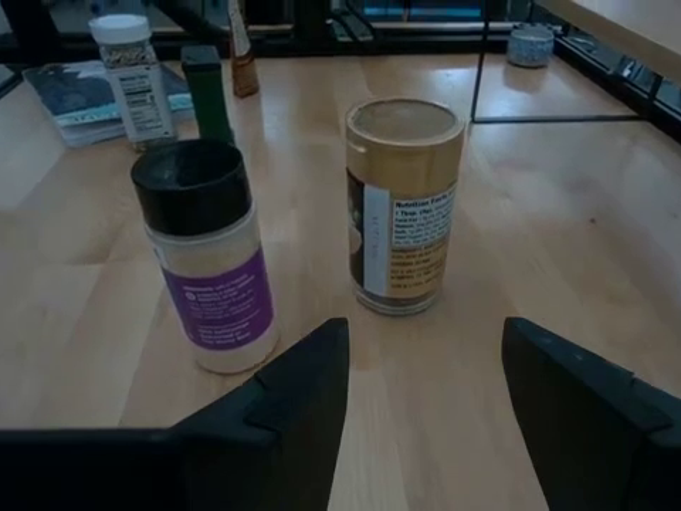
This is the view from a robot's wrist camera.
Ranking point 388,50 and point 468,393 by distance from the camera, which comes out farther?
Point 388,50.
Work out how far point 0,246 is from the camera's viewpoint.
~342mm.
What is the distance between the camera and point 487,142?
~449mm.
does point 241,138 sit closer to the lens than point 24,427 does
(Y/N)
N.
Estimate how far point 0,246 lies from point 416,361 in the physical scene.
~301mm.
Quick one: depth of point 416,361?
~250mm.
